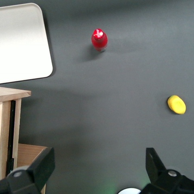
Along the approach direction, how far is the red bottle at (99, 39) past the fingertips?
About 309 millimetres.

